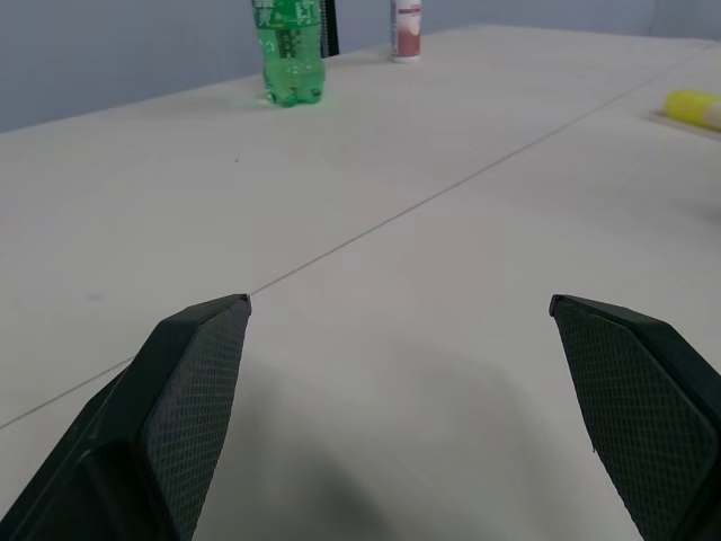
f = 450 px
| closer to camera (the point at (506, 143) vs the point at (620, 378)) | the point at (620, 378) |
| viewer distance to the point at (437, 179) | 28cm |
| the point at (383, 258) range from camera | 21cm |
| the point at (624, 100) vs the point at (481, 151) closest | the point at (481, 151) |
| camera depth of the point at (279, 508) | 11cm |
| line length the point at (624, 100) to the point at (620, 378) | 41cm |
